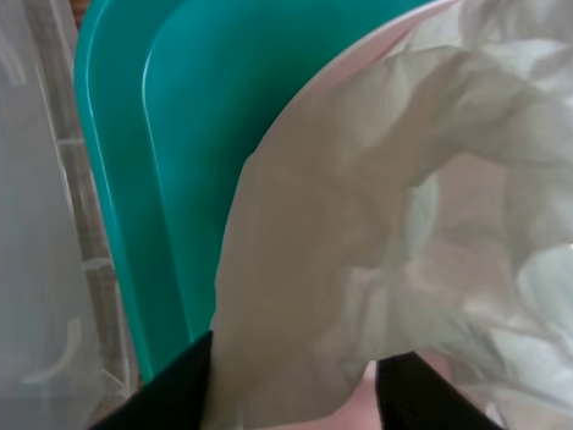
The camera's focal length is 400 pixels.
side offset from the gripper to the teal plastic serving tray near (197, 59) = 3.5 centimeters left.
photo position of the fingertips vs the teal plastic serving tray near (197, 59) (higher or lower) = Lower.
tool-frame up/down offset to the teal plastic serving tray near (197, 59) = 5.9 centimeters up.
